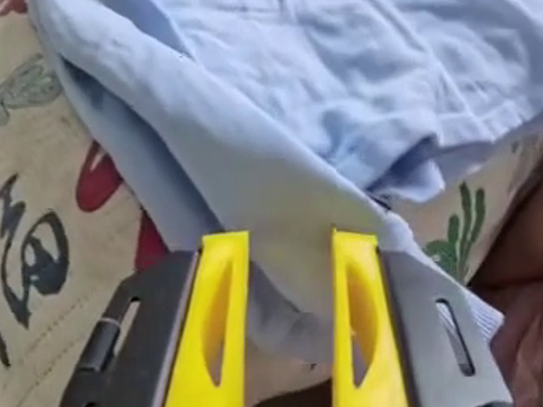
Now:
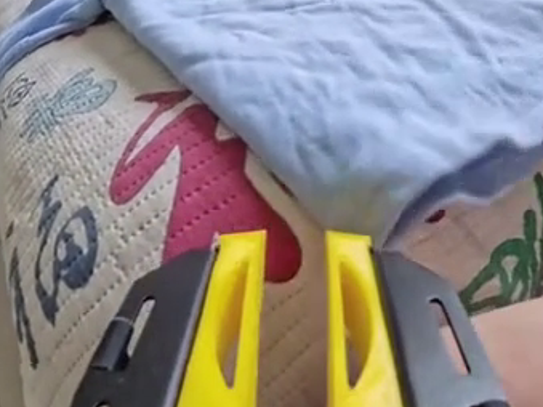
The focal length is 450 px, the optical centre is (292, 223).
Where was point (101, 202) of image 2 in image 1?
[69, 207]
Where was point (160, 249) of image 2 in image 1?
[134, 254]
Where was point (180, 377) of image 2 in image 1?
moved
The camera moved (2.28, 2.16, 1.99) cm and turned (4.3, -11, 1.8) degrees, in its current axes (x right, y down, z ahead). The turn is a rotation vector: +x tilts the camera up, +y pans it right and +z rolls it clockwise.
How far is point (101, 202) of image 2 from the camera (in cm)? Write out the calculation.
Same point in image 1: (69, 207)
Lens distortion: too large to triangulate
Depth by eye: about 20.8 cm
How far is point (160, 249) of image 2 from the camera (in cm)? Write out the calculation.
Same point in image 1: (134, 254)
Lens distortion: too large to triangulate
Depth by eye: about 18.8 cm
